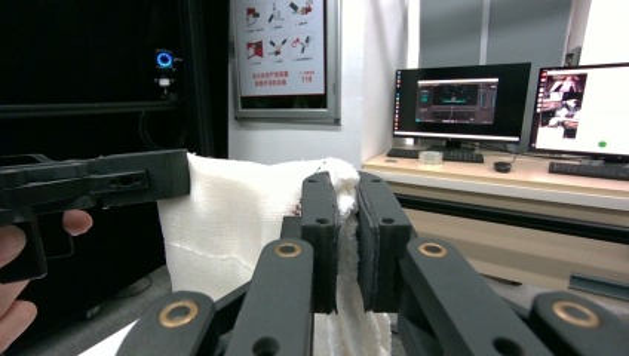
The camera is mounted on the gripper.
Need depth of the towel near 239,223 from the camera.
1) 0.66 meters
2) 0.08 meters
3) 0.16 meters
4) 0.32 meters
3) 0.16 meters
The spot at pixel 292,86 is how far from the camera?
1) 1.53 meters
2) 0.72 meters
1) 1.53 meters
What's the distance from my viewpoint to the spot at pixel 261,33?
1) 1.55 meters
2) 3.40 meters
1) 1.55 meters
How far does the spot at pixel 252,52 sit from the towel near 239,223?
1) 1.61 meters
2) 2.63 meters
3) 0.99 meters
1) 1.61 meters
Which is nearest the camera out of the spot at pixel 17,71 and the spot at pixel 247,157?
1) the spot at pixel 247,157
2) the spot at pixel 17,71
2) the spot at pixel 17,71
